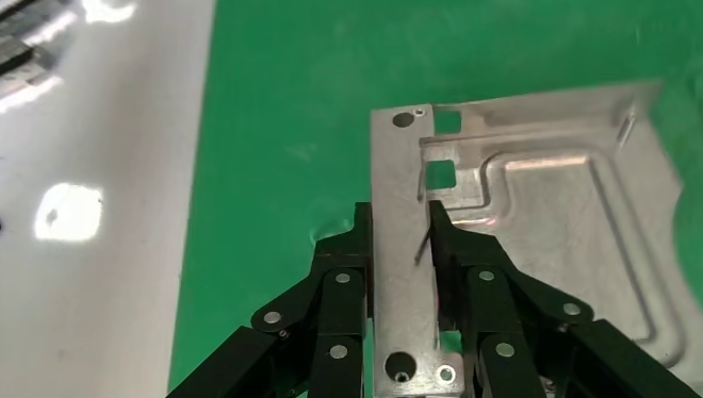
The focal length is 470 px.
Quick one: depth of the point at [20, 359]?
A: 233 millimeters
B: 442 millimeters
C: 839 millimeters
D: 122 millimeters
B: 442 millimeters
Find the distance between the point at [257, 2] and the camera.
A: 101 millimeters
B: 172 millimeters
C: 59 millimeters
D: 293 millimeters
D: 293 millimeters
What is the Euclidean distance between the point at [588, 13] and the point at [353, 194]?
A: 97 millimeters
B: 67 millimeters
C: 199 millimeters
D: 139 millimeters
D: 139 millimeters
